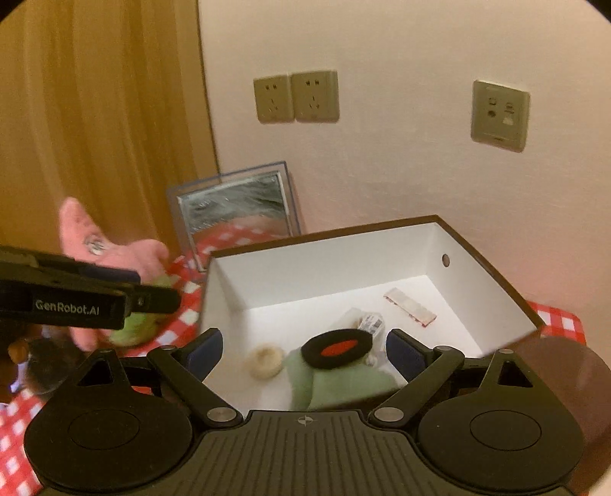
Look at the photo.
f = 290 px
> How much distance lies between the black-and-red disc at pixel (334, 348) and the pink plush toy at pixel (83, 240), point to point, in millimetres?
394 mm
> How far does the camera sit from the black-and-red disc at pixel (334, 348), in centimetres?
31.4 cm
